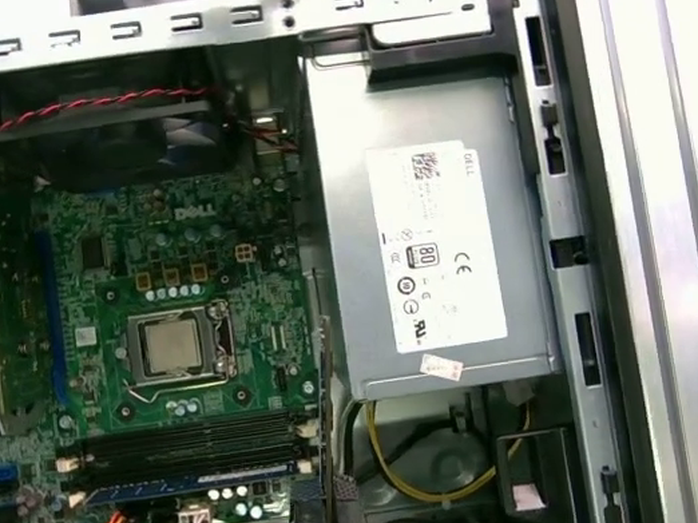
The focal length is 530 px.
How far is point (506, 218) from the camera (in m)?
0.20
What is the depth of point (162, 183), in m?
0.34
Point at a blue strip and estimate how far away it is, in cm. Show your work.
Position in the image: (43, 238)
Edge pixels: (41, 231), (63, 406)
Span in pixels = sqrt((63 - 41)^2 + (406 - 231)^2) = 176 px
Real span ≈ 11.2 cm
Distance = focal length * real span / span in pixels = 530 * 11.2 / 176 = 33.7 cm
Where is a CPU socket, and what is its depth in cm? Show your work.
Position in the image: (179, 348)
Edge pixels: (130, 361), (233, 341)
Span in pixels = sqrt((233 - 130)^2 + (361 - 341)^2) = 105 px
Real span ≈ 6.7 cm
Distance = focal length * real span / span in pixels = 530 * 6.7 / 105 = 33.8 cm
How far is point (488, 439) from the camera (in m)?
0.35
